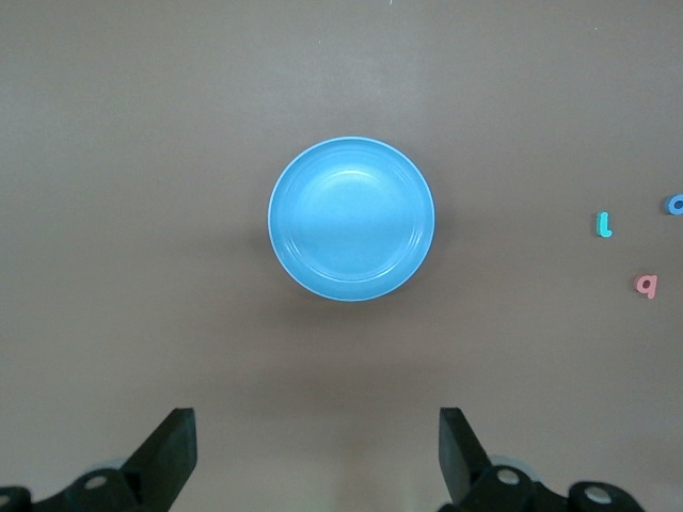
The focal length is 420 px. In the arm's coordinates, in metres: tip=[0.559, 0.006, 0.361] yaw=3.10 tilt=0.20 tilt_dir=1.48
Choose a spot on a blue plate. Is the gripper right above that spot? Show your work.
Blue plate: at (351, 218)
Going straight down, the gripper lands at: (338, 227)
Gap right in the image ≈ 0.017 m
Gap up in the image ≈ 0.011 m
Image right, in the arm's axes = (cos(yaw), sin(yaw)) = (cos(3.10), sin(3.10)) = (-0.999, 0.042)
Image up, in the arm's axes = (-sin(yaw), cos(yaw)) = (-0.042, -0.999)
Move = gap right × image right + gap up × image up = 0.017 × (-0.999, 0.042) + 0.011 × (-0.042, -0.999) = (-0.017, -0.010) m
Goal = tip + move = (0.559, 0.006) + (-0.017, -0.010) = (0.542, -0.004) m
Distance to move = √((-0.017)² + (-0.010)²) = 0.01972 m
Lined up (within 0.02 m)? 0.01972 < 0.02, so yes
